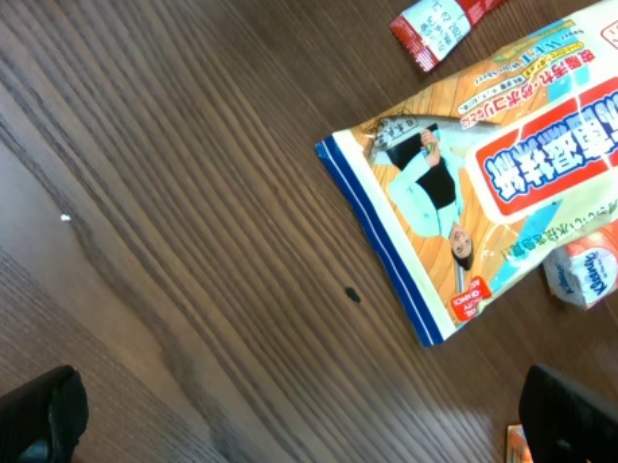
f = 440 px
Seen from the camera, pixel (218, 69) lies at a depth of 22.9 cm.
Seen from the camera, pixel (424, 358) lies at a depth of 28.9 cm.
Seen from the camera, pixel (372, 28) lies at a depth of 23.9 cm.
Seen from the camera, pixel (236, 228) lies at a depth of 24.8 cm.
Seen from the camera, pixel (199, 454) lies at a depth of 27.3 cm.
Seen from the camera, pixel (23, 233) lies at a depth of 22.7 cm.
